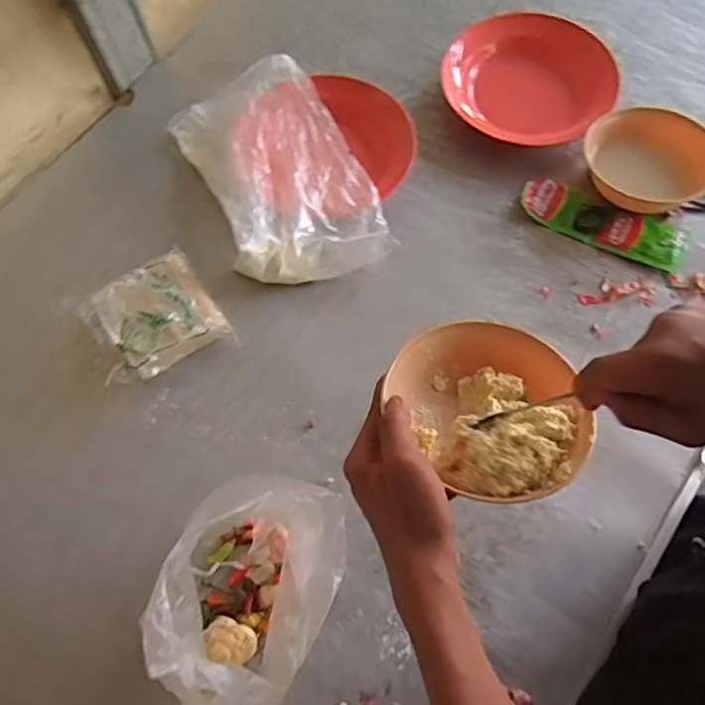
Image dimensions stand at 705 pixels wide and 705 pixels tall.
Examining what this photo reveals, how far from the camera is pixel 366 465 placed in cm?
40.9

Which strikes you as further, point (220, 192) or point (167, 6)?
point (167, 6)

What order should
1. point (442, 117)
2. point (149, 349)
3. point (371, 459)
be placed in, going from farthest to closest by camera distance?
point (442, 117)
point (149, 349)
point (371, 459)

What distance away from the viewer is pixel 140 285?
0.61 meters

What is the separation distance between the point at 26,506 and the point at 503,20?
0.78 m

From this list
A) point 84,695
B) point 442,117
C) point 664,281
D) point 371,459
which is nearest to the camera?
point 371,459

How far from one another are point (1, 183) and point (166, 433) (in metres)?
0.39

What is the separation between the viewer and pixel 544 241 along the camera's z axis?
69.7 centimetres

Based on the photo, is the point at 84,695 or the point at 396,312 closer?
the point at 84,695

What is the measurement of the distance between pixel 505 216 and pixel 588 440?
36.3cm

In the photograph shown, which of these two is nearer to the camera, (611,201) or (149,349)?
(149,349)

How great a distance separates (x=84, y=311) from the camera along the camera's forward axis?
0.62 meters

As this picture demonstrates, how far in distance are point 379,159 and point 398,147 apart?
2.6cm

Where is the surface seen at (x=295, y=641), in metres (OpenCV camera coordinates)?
(-0.038, 0.194, 0.414)

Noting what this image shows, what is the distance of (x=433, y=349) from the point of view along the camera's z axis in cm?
46.9

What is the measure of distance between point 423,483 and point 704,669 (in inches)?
7.70

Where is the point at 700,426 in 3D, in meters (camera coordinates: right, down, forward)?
(0.197, 0.042, 0.349)

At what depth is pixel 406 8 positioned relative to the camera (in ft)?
2.77

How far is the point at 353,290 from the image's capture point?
2.181ft

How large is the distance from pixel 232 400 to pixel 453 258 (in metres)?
0.29

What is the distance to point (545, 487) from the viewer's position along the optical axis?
407 millimetres

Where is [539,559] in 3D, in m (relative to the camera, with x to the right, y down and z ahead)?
(0.168, 0.186, 0.554)

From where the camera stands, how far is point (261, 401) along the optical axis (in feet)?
2.03
